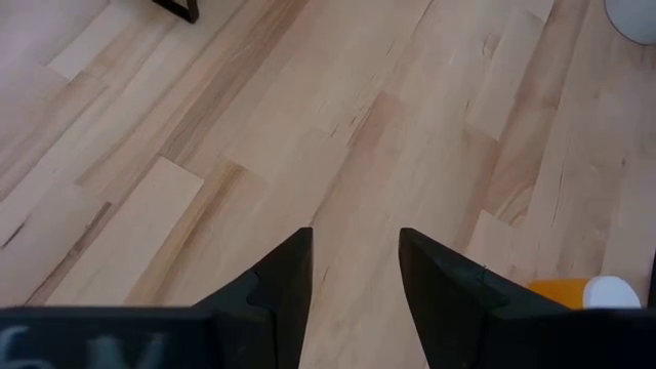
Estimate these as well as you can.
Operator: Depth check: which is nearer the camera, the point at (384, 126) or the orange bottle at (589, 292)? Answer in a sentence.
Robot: Measured from the camera, the closer of the point at (384, 126) and the orange bottle at (589, 292) is the orange bottle at (589, 292).
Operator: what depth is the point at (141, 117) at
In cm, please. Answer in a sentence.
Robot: Looking through the camera, the point at (141, 117) is about 27.6 centimeters away.
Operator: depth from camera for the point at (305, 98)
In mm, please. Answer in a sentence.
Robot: Relative to the camera, the point at (305, 98) sits at a depth of 312 millimeters.
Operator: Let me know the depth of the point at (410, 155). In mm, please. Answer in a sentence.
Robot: From the viewpoint of this photo, the point at (410, 155) is 319 millimeters away.
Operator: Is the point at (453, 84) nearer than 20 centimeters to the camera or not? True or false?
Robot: false
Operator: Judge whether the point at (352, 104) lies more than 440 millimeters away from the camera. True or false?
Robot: false
